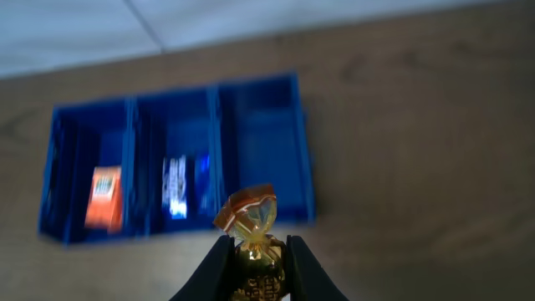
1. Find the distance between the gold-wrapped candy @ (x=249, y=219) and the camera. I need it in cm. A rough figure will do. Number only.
8
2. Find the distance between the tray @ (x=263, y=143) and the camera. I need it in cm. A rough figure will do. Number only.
37
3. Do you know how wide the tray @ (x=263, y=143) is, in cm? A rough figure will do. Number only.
17
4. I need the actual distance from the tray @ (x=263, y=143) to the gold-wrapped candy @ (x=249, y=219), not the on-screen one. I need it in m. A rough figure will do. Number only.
0.30
